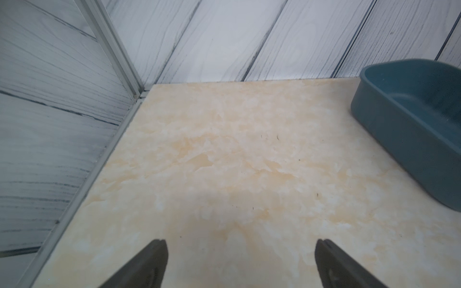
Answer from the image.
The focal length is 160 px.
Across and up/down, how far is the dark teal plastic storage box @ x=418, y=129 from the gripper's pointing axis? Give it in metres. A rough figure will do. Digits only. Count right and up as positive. 0.22, 0.02
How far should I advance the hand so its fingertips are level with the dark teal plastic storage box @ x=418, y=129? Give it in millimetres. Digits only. 126
